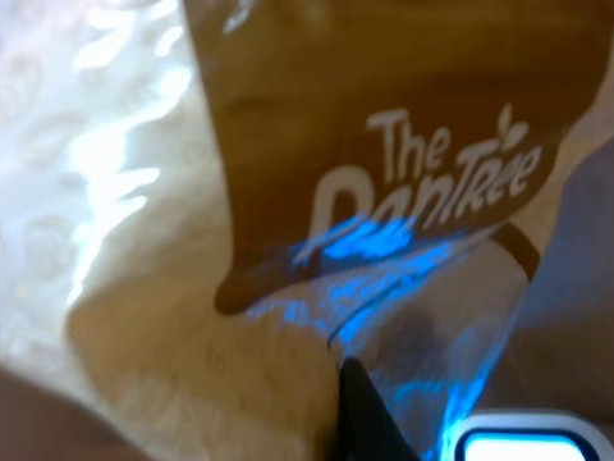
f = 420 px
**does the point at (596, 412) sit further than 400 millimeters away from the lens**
No.

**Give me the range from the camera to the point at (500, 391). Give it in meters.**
0.278 meters.

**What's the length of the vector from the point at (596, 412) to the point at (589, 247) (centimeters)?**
15.7 centimeters.

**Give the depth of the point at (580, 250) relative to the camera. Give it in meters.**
0.192 meters.

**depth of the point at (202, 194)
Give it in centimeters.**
6.7 centimeters.

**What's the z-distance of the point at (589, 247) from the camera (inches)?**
7.5 inches.

